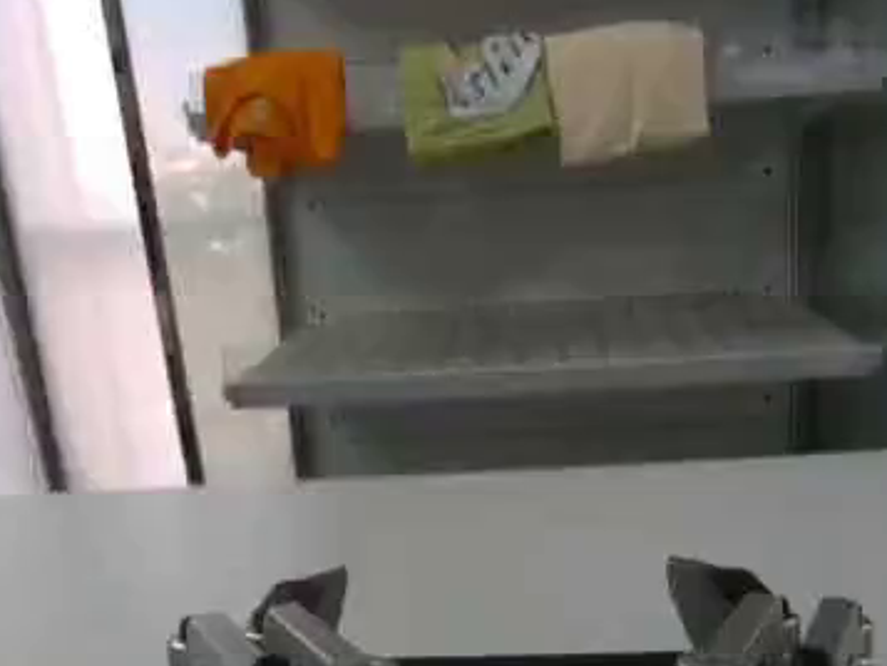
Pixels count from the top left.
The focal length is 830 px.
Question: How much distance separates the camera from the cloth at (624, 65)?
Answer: It's about 1.009 m away.

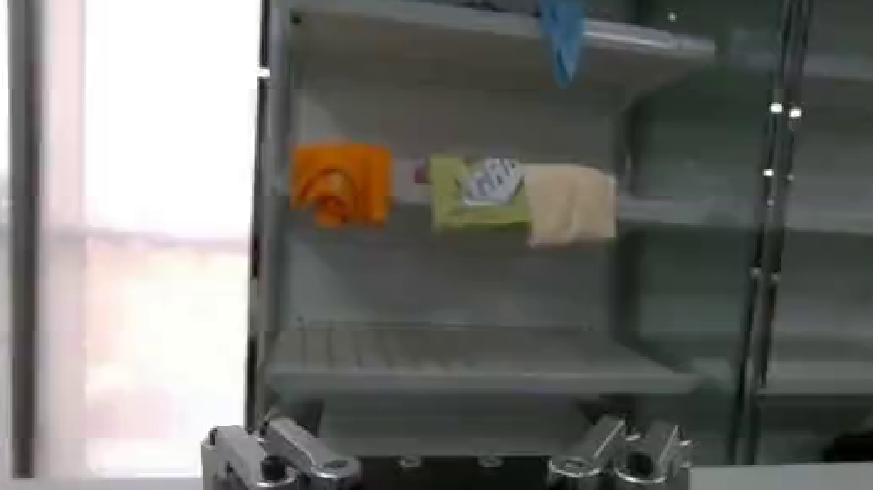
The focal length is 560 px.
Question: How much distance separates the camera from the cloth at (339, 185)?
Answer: It's about 0.999 m away.

